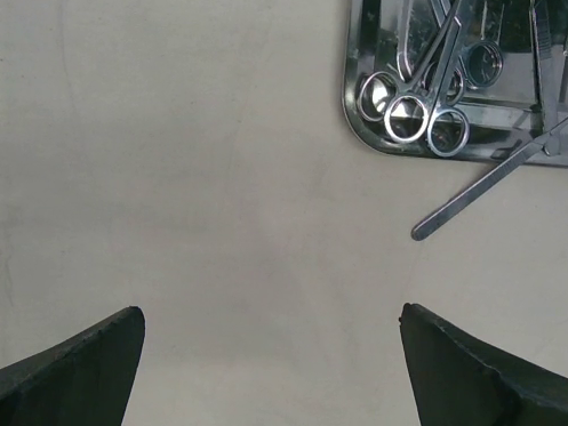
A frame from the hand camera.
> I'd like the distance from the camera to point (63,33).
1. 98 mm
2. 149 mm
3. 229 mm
3. 229 mm
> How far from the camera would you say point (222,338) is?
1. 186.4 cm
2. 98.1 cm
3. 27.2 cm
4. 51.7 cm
3. 27.2 cm
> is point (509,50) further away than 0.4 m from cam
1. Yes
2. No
2. No
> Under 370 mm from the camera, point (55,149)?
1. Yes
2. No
1. Yes
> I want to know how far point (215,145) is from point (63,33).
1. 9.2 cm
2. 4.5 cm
1. 9.2 cm
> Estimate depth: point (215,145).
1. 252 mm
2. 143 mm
1. 252 mm
